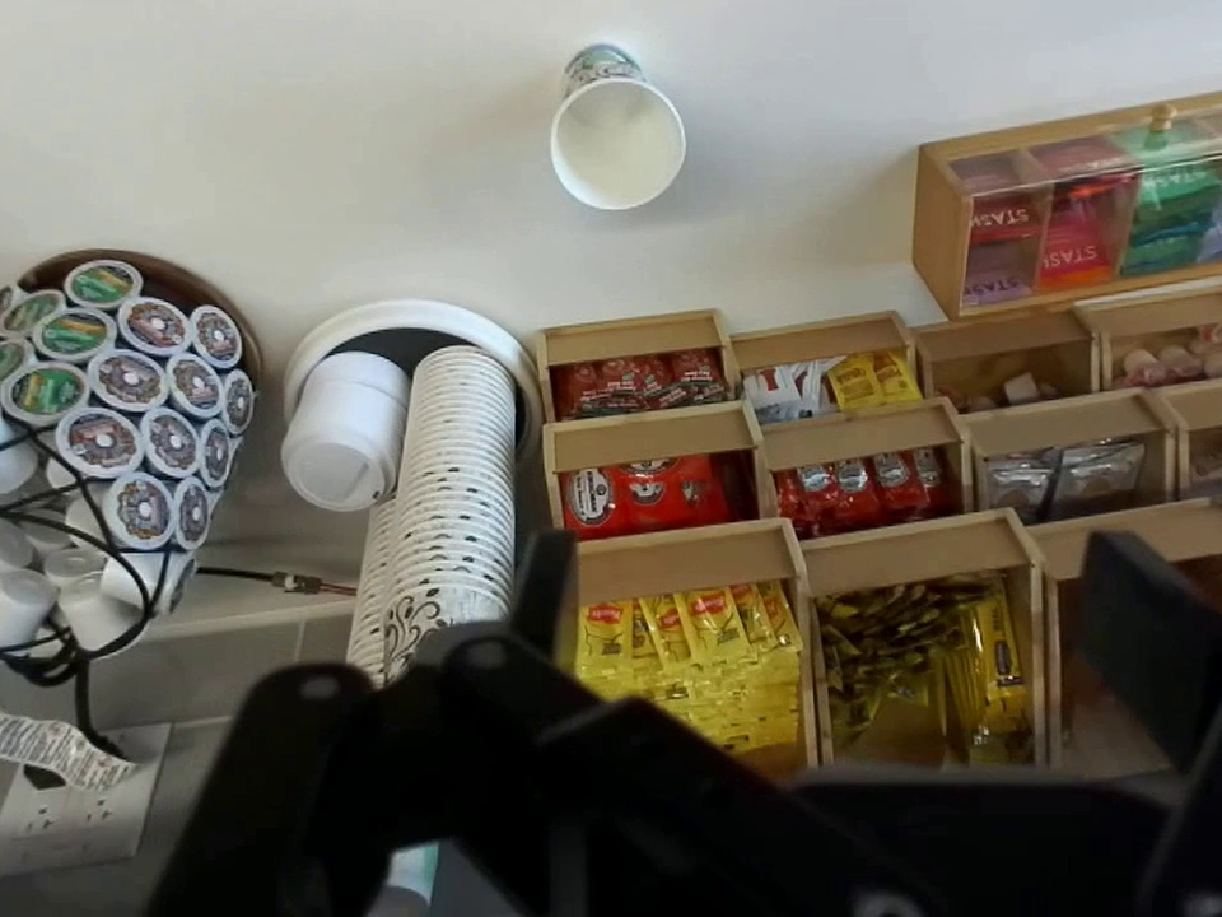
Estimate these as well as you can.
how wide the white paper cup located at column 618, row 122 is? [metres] roughly 0.083 metres
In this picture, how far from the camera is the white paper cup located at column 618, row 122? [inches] roughly 23.5 inches
